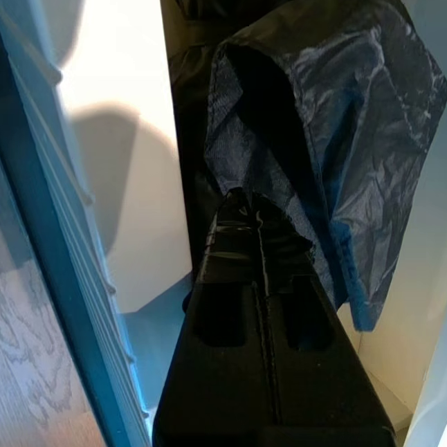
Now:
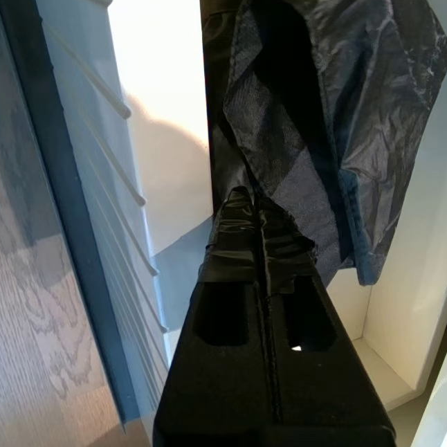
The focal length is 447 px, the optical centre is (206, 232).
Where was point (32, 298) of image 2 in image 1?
[5, 328]
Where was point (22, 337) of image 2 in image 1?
out of view
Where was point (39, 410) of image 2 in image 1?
[20, 440]
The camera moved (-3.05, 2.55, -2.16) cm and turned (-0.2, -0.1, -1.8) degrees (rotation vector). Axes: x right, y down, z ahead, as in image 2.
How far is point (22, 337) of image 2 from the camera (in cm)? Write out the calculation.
Match in image 1: out of view, so can't triangulate
Estimated depth ≈ 61.0 cm
